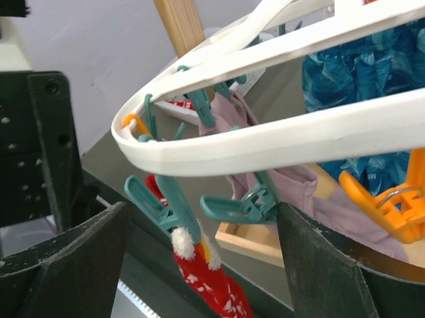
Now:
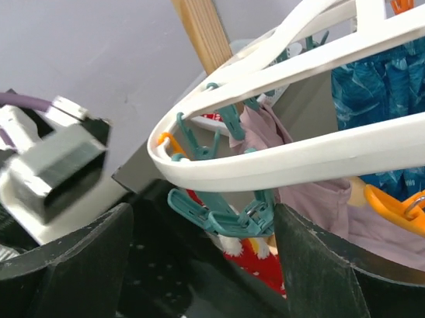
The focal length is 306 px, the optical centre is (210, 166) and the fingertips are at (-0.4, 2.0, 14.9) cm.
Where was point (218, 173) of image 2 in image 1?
[190, 155]
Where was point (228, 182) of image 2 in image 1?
[200, 165]
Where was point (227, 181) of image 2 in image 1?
[199, 164]
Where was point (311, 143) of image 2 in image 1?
[294, 122]
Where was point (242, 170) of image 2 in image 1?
[218, 151]
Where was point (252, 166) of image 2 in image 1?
[230, 147]
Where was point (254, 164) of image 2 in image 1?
[232, 145]
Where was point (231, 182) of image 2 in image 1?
[204, 165]
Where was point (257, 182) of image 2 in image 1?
[234, 165]
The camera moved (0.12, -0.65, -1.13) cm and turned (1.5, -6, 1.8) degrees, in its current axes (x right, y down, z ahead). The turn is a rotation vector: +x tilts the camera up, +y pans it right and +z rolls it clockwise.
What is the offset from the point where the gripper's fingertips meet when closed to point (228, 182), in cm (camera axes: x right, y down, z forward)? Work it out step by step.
Match in image 1: (200, 165)
Lens distortion: small
Corrected for the turn = (200, 165) rotated by (-1.5, 6, -1.8) degrees = (232, 173)
Shift in y = 173 - 182 = -9 px, too small to triangulate
Depth ~ 17.5 cm
Right of the camera = (x - centre x) * depth / focal length = (228 - 210) * 17.5 / 306 = 1.0 cm
Down from the camera = (y - centre y) * depth / focal length = (182 - 166) * 17.5 / 306 = 0.9 cm
Offset = (right, down, depth) - fingertips = (1.0, 0.9, 17.5) - (-0.4, 2.0, 14.9) = (1.4, -1.1, 2.6) cm
Between the fingers? no
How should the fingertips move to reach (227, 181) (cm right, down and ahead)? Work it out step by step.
Match in image 1: (199, 164)
Lens distortion: small, but there's too little parallax to triangulate reliably
Depth ~ 17.5 cm
Right of the camera = (x - centre x) * depth / focal length = (227 - 210) * 17.5 / 306 = 1.0 cm
Down from the camera = (y - centre y) * depth / focal length = (181 - 166) * 17.5 / 306 = 0.9 cm
Offset = (right, down, depth) - fingertips = (1.0, 0.9, 17.5) - (-0.4, 2.0, 14.9) = (1.4, -1.1, 2.6) cm
Between the fingers? no
